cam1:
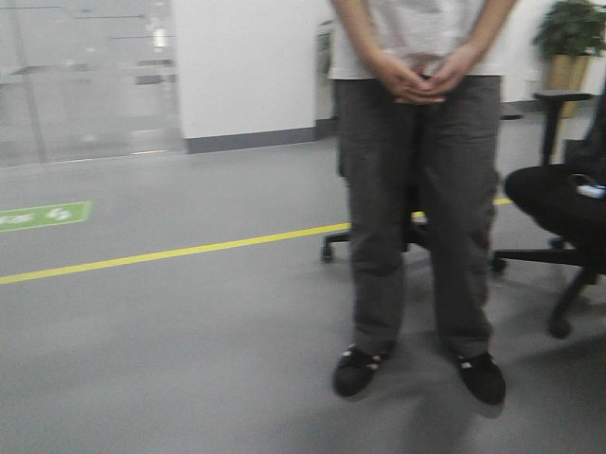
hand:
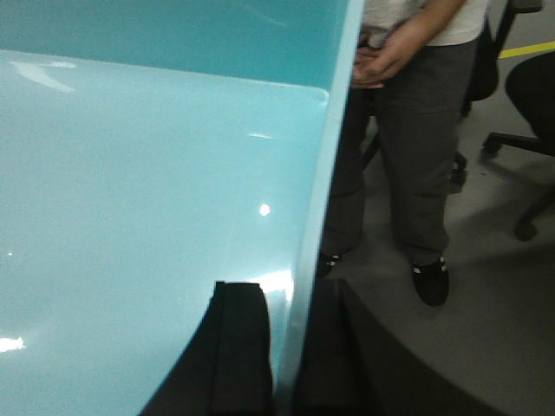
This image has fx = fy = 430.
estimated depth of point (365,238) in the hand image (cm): 144.6
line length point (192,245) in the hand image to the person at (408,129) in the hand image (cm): 73.9
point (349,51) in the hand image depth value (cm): 14.0
